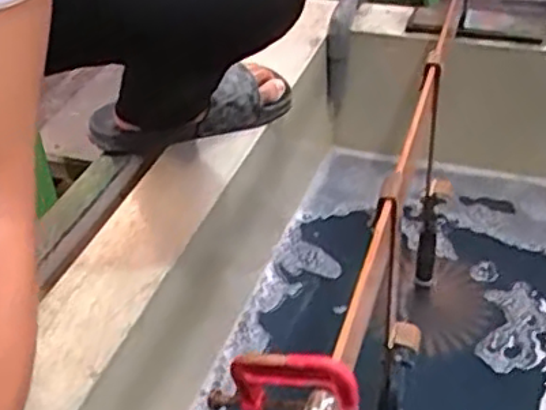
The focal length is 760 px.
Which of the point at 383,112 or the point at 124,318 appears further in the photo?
the point at 383,112

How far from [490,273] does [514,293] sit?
0.06 metres

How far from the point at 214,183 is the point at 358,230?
0.32 m

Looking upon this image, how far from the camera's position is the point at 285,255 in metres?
1.15

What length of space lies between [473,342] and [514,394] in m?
0.10

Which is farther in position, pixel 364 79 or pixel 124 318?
pixel 364 79

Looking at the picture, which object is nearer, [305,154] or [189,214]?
[189,214]

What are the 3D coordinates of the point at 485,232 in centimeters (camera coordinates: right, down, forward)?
(32.2, 4.2, 117.2)

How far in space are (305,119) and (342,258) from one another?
0.25 metres

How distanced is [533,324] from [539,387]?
0.09 meters

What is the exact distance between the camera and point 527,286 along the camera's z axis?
3.484ft

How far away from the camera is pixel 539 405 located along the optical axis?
0.97 m

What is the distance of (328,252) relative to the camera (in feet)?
3.73

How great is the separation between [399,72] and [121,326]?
0.73m

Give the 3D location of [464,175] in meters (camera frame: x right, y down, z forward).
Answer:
(0.323, -0.050, 1.301)

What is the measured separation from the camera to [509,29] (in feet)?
3.71

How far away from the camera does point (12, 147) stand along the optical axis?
0.29 metres

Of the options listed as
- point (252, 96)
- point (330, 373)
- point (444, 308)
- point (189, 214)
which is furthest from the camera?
point (444, 308)

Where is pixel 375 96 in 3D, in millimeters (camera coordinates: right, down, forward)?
(169, -180, 1278)

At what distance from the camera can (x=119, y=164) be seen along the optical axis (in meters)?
0.94

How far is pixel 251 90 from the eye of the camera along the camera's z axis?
958mm

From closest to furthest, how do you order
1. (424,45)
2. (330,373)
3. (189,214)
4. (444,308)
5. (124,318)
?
(330,373), (124,318), (189,214), (444,308), (424,45)

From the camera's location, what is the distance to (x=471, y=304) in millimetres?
1074
